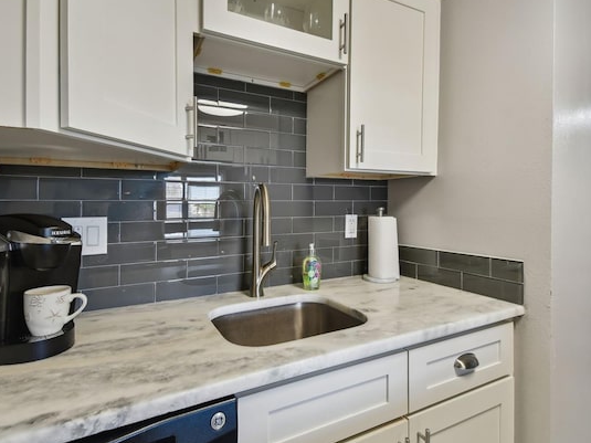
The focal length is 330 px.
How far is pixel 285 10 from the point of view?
1237 mm

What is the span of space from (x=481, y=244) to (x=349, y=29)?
0.96m

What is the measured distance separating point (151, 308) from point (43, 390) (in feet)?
1.71

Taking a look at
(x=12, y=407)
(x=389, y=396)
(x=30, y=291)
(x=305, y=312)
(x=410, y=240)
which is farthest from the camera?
(x=410, y=240)

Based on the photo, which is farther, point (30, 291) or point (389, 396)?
point (389, 396)

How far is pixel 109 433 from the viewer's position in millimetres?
583

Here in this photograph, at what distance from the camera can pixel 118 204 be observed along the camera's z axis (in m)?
1.14

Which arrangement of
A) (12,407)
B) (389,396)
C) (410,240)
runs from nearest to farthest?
1. (12,407)
2. (389,396)
3. (410,240)

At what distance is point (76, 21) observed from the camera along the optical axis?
2.05ft

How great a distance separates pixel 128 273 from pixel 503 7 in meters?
1.67

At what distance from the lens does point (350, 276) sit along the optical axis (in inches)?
64.7

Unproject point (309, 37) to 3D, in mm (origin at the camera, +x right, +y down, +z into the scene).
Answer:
(49, -642, 1161)

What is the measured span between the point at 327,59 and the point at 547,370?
51.3 inches

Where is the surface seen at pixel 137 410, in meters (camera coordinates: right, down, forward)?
(-0.28, 0.33, 0.58)

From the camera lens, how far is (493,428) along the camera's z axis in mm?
1130

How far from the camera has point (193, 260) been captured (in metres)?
1.28

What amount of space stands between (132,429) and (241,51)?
1095 mm

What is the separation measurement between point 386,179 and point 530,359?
96 cm

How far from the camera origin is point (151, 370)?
701 mm

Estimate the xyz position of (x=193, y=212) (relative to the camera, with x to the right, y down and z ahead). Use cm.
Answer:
(-39, -3, 128)

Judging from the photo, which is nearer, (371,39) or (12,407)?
(12,407)

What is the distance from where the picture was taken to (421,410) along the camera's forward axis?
968 mm

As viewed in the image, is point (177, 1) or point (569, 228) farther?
point (569, 228)
